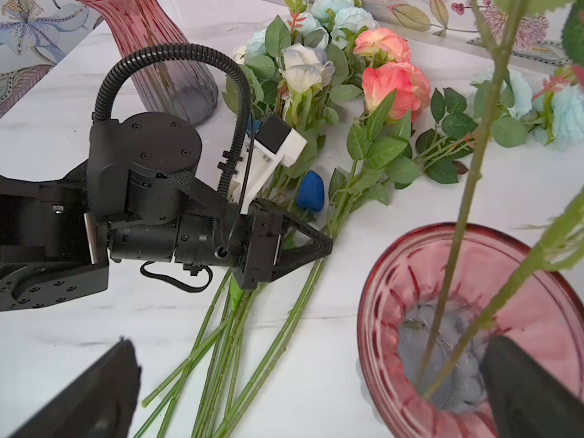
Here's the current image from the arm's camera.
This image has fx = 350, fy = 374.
[request] Looking from the camera, on which side of the blue tulip at (311,191) would you fail to find the ribbed pink vase at (175,86), right or left?
[A] right
[B] left
[reply] [A] right
[request] If the camera were pointing due north, would the ribbed pink vase at (175,86) be east or west of the blue tulip at (311,191)?
[A] east
[B] west
[reply] [B] west
